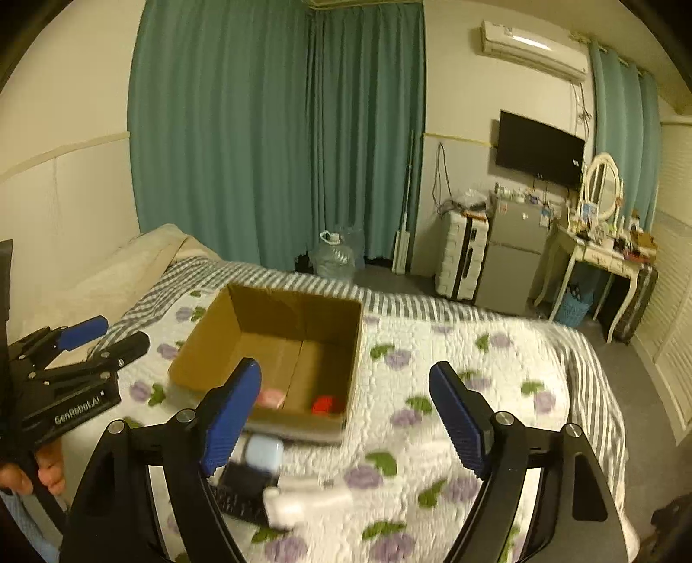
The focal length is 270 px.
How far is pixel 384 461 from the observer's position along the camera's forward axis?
0.28 metres

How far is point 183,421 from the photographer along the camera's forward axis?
0.07m

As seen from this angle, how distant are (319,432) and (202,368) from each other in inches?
7.55

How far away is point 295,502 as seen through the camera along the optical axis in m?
0.21

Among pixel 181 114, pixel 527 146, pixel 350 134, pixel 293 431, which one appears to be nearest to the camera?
pixel 293 431

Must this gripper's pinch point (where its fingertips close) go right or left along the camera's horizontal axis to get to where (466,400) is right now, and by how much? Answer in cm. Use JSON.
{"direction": "right", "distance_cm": 4.1}

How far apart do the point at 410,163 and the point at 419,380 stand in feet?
6.44

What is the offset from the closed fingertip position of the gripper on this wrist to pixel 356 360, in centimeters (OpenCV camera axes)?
(1.1, 4.6, 18.2)

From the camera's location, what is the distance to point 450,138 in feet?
5.44

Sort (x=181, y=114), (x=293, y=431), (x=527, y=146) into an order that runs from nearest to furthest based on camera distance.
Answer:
(x=293, y=431) → (x=181, y=114) → (x=527, y=146)

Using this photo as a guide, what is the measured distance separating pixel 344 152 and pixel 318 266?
1057mm

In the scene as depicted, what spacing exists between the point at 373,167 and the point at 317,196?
0.55m

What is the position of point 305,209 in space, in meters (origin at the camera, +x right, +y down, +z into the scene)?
(-0.343, -0.701, 2.218)

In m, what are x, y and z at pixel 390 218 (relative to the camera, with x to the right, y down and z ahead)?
(0.379, -0.610, 2.172)

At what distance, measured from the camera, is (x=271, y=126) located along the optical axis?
58.28 inches

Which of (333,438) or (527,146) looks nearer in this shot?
(333,438)

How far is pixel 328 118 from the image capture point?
6.255 feet

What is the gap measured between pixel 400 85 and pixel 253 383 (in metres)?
2.26

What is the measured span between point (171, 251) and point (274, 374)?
0.57 metres

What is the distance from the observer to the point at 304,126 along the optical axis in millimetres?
1866

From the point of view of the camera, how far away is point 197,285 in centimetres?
57.0

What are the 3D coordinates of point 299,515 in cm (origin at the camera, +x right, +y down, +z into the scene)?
(-4.8, 23.4, 20.2)

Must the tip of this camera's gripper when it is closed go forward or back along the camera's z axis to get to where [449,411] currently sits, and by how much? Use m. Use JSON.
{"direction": "back", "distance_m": 0.041}

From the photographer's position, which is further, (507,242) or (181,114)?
(507,242)

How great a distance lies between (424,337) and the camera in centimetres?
46.7

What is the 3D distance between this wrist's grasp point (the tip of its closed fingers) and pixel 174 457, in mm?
92
